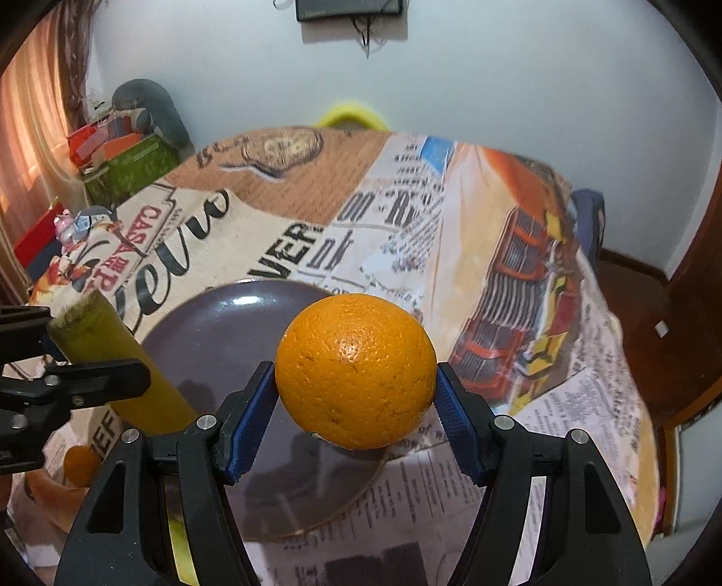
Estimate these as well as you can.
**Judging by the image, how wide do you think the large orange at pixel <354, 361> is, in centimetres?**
5.9

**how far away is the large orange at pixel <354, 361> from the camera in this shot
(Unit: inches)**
3.4

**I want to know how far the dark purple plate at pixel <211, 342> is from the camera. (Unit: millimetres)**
194

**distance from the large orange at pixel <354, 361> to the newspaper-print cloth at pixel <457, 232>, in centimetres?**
21.4

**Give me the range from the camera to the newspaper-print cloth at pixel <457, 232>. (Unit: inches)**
10.0

